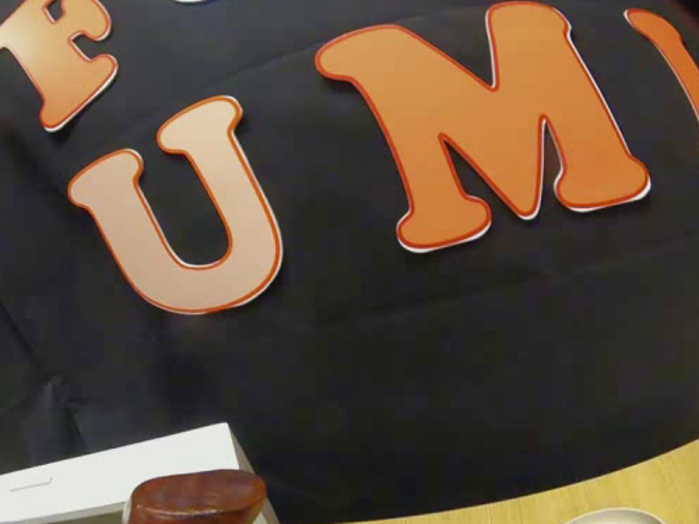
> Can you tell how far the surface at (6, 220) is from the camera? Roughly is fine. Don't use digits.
Seven hundred five millimetres.
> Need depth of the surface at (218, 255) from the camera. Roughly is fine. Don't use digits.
Six hundred forty-eight millimetres.
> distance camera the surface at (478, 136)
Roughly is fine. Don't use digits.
Five hundred thirty-two millimetres.
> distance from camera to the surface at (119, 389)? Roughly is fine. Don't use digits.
Seven hundred sixty-two millimetres.
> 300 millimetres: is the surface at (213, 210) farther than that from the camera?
Yes.
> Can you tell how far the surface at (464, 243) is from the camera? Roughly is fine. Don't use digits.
Five hundred seventy-four millimetres.
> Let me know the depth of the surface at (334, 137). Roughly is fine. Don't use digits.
Five hundred sixty-six millimetres.
